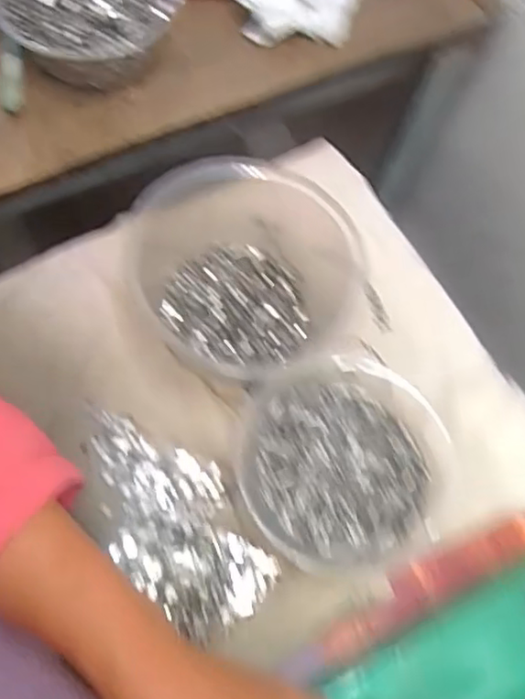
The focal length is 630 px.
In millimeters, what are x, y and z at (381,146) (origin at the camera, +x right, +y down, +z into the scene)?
(119, -205, 628)

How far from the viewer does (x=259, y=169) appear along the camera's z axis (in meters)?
0.398

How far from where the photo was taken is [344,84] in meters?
0.514

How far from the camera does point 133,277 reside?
438 mm

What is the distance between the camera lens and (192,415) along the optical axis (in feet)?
1.329

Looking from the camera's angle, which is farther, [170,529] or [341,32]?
[341,32]

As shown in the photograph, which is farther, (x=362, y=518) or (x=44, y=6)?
(x=44, y=6)

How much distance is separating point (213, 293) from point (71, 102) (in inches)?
7.47

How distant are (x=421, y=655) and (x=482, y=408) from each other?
0.519 ft

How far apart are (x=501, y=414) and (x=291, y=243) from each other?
0.181 metres

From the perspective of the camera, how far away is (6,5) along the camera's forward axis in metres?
0.430

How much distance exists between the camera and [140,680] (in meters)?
0.266

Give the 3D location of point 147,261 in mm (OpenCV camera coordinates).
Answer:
(-84, -64, 445)

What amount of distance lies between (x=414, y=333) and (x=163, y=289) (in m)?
0.178

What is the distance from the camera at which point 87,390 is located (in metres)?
0.408

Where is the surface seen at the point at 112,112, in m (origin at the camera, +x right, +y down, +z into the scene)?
(-0.115, -0.182, 0.460)

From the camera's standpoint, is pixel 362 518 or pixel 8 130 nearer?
pixel 362 518

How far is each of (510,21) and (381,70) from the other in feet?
0.369

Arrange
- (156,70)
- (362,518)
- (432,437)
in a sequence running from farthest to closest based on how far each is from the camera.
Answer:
(156,70), (432,437), (362,518)

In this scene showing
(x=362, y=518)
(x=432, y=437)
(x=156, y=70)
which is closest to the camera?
(x=362, y=518)

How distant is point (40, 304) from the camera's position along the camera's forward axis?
43.0 cm

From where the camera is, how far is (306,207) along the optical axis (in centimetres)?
45.2

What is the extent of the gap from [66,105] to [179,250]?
0.471ft
